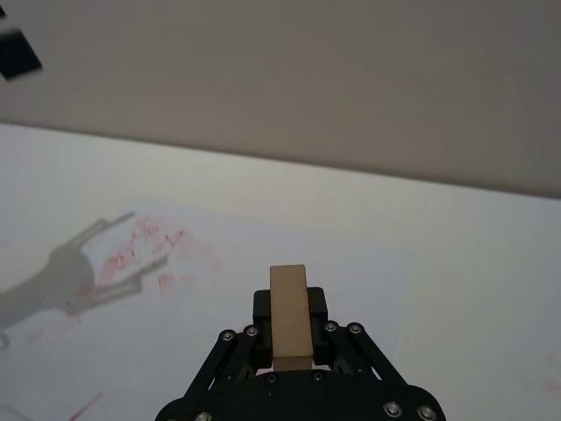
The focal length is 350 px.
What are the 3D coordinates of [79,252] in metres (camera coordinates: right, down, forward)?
(-0.193, 0.040, 0.326)

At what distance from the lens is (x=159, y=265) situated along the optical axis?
30.4 cm

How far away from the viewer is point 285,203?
1.120 ft

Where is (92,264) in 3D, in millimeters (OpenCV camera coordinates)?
(-174, 49, 314)

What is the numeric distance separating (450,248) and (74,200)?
38.5cm

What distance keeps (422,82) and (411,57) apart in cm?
2.2

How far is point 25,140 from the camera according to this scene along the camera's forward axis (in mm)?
465

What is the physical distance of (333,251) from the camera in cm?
29.5

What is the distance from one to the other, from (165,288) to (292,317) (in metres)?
0.173

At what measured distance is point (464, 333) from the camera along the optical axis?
235mm

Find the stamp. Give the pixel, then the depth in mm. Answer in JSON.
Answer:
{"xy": [287, 314], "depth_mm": 149}

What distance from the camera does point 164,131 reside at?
432mm

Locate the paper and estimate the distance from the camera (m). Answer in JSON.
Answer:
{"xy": [263, 254], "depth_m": 0.299}

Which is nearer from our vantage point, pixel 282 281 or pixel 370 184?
pixel 282 281

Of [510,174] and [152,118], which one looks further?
[152,118]

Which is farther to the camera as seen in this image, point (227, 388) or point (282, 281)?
point (282, 281)

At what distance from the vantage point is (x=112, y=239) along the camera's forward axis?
0.331 m

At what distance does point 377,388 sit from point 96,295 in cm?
26.5

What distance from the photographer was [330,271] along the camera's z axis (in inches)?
11.09
